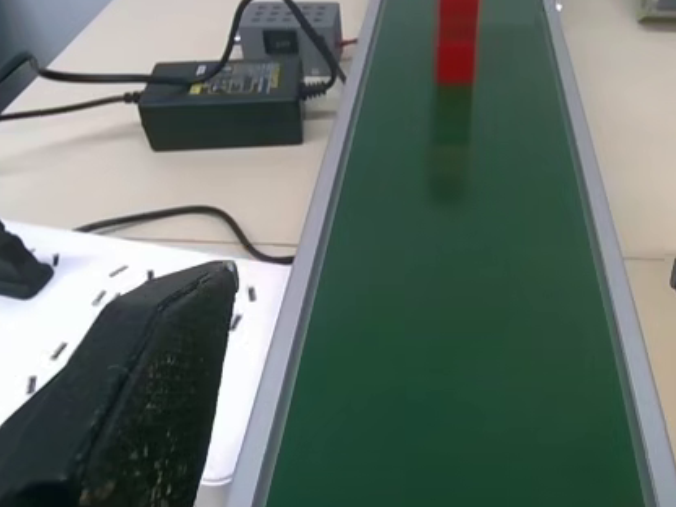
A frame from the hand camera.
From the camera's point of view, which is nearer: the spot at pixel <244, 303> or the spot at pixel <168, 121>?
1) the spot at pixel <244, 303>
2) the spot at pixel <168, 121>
1) the spot at pixel <244, 303>

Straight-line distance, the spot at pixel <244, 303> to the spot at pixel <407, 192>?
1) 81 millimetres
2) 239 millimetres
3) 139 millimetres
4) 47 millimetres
1) 81 millimetres

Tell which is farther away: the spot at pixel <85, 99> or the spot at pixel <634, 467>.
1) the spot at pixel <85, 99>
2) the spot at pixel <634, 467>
1) the spot at pixel <85, 99>

